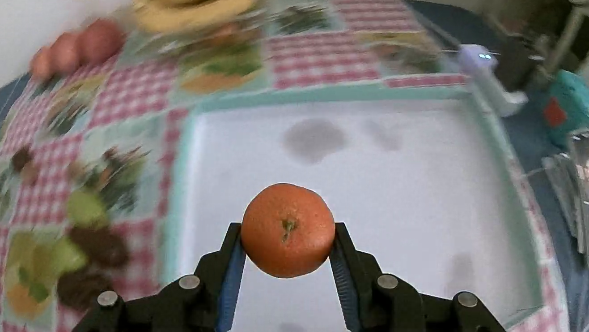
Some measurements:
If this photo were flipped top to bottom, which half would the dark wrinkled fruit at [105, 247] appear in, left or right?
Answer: left
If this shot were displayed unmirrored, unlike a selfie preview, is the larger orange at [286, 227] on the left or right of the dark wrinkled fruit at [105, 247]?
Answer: right
